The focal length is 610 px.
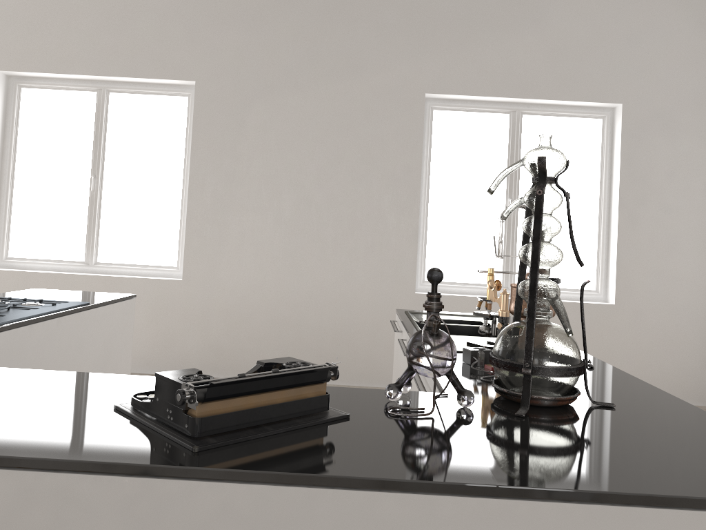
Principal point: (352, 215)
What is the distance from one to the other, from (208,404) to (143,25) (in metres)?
5.09

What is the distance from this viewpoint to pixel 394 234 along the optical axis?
5.36 metres

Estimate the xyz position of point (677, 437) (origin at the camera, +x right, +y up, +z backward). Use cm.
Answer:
(66, -45, -124)

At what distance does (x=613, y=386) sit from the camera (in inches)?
66.6

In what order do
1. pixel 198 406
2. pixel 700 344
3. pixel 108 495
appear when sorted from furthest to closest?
1. pixel 700 344
2. pixel 198 406
3. pixel 108 495

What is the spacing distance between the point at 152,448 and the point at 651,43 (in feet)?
18.6

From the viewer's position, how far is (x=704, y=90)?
17.7 ft

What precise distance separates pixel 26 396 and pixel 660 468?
4.06ft

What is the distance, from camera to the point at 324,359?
532 centimetres

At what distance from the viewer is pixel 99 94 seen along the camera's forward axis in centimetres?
561

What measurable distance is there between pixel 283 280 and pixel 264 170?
0.98 metres

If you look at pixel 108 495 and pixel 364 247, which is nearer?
pixel 108 495

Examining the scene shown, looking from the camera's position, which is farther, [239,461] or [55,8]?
[55,8]

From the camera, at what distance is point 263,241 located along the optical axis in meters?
5.37

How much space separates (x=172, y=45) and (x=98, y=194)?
59.2 inches

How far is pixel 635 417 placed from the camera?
1378 millimetres

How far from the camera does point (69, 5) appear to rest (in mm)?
5469

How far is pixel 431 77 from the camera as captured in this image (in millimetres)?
5417

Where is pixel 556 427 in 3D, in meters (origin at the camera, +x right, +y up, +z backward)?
(0.42, -0.44, -1.27)

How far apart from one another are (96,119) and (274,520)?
5.35 m

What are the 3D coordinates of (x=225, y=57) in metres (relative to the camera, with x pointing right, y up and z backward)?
(-1.14, 1.41, -5.44)

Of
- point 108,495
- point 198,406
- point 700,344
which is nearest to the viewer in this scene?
point 108,495

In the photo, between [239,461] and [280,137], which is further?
[280,137]
